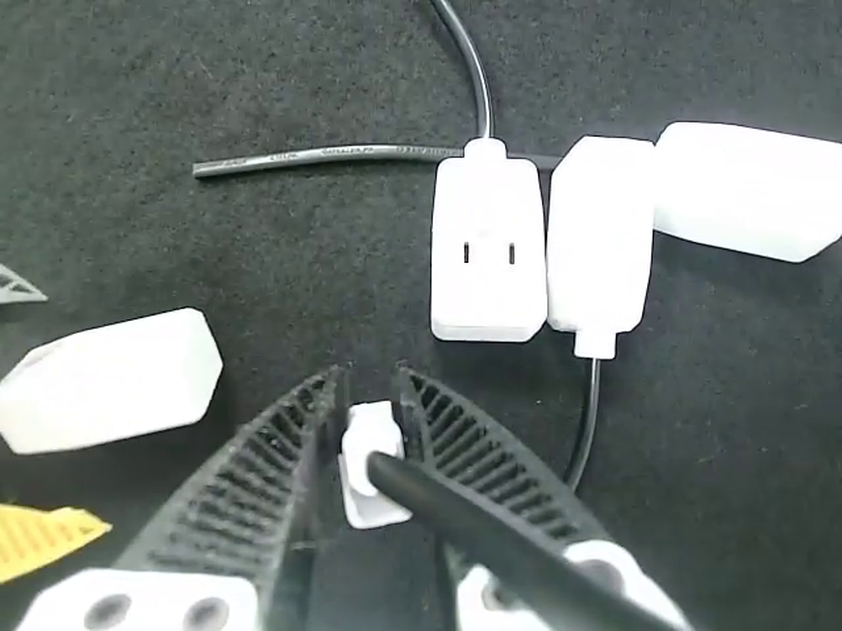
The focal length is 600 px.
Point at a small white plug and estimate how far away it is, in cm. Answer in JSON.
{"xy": [490, 263], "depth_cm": 15.4}
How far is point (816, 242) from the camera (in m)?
0.16
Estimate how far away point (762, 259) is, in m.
0.18
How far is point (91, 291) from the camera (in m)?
0.17
